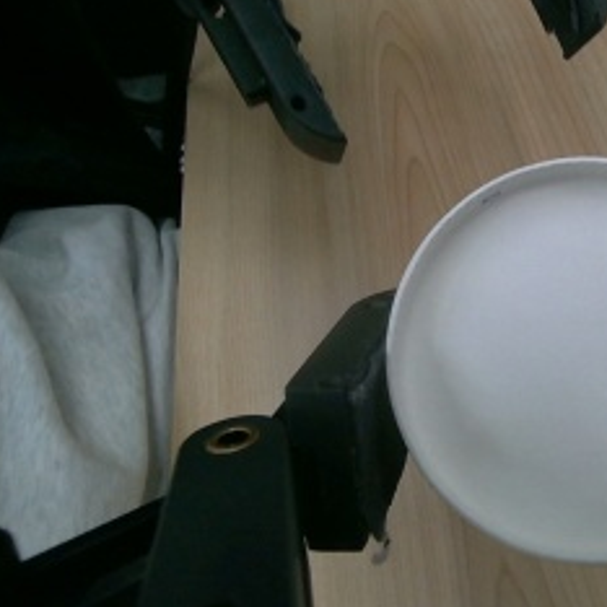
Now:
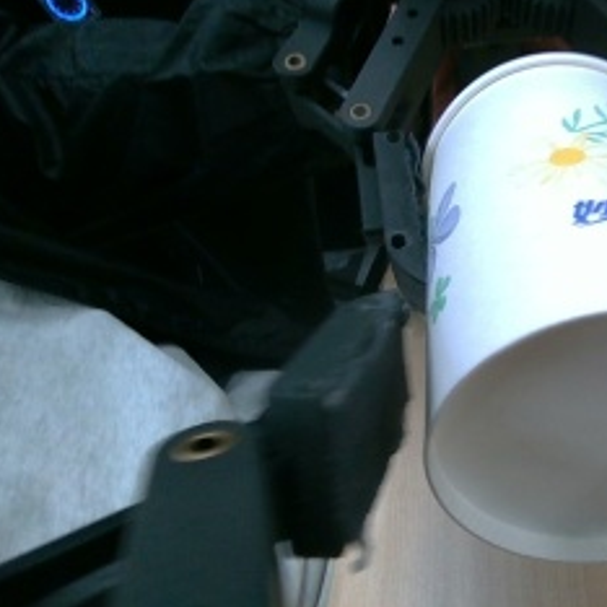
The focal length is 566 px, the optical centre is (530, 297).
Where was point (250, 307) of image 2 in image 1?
[12, 130]
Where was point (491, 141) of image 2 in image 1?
out of view
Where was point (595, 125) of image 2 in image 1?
out of view
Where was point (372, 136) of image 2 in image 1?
moved
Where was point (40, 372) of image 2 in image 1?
out of view
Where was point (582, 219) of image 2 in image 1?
out of view
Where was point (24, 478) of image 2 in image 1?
out of view
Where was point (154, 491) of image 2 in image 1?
on the gripper
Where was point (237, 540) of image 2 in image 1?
on the gripper
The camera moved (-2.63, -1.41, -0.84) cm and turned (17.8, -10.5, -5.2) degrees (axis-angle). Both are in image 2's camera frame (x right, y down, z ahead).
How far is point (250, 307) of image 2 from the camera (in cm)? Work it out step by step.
Same point in image 1: (12, 130)
Lens distortion: small
Corrected for the turn = (12, 130) rotated by (-17.8, 10.5, 5.2) degrees = (201, 286)
Shift in x = 201 - 250 = -49 px
Pixels from centre = 201 - 530 = -329 px
Depth = (focal length · move right - pixels from centre · move ahead) / shift = (566 · (-2.63) - (-329) · (-0.84)) / (-49) = (-1488.58 - 276.36) / (-49) = -1764.94 / (-49) = 36.0 cm
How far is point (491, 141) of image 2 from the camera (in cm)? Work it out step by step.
Same point in image 1: out of view, so can't triangulate
Depth by eye ≈ 9.2 cm
